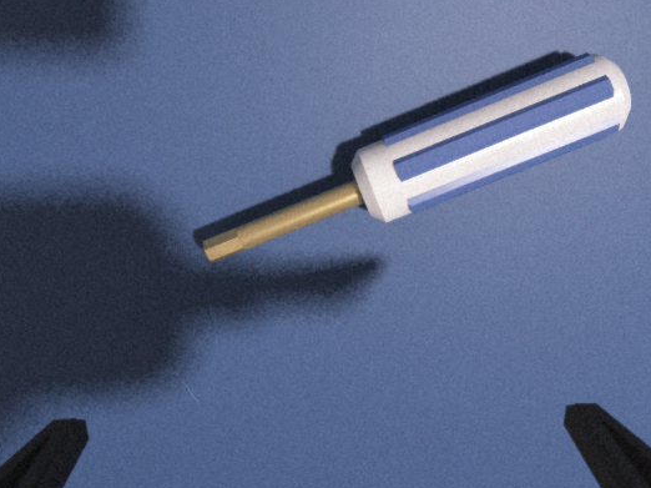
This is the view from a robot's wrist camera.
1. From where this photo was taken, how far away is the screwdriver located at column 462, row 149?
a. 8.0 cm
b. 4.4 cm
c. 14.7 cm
c
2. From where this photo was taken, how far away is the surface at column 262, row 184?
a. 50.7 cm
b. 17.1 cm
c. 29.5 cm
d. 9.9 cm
b
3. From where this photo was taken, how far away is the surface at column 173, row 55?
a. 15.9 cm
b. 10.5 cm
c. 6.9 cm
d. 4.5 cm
a
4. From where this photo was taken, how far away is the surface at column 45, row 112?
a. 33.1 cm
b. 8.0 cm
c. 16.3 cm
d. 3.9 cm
c
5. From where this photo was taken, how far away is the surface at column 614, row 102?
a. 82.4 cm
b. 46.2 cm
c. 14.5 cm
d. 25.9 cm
c
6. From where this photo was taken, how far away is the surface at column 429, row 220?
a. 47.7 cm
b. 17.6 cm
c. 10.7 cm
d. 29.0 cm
b
